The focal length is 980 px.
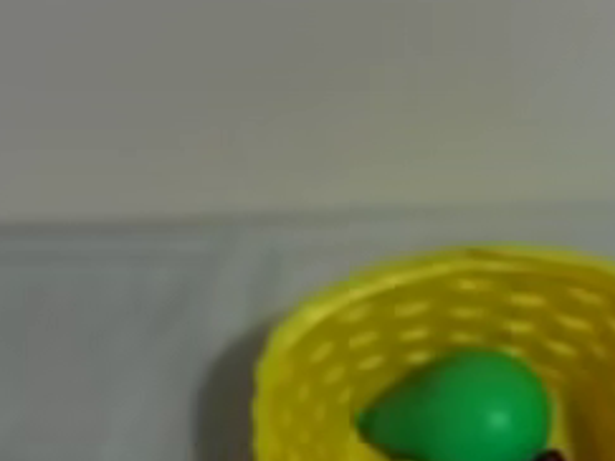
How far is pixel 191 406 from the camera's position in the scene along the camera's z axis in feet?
1.635

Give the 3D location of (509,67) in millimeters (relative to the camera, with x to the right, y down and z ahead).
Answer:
(93, -76, 443)

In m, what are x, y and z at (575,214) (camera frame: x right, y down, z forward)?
(0.148, -0.010, 0.528)

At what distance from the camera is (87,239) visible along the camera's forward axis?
553 mm

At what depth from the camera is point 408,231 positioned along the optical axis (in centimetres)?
53.8

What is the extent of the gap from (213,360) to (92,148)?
0.130 m

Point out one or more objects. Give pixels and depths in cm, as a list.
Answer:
- green pear (459, 416): 42.0 cm
- yellow basket (299, 459): 41.5 cm

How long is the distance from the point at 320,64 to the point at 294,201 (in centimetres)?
10.8

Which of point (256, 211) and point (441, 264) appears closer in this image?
point (441, 264)

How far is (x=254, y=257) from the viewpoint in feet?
1.759

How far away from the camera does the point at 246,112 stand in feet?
1.582

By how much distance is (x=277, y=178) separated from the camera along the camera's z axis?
523 millimetres

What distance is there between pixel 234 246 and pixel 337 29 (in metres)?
0.156

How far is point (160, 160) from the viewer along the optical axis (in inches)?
20.44

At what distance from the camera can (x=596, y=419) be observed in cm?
45.4

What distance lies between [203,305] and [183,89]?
12.0 centimetres

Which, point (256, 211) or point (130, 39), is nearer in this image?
point (130, 39)

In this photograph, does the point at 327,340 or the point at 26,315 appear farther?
the point at 26,315
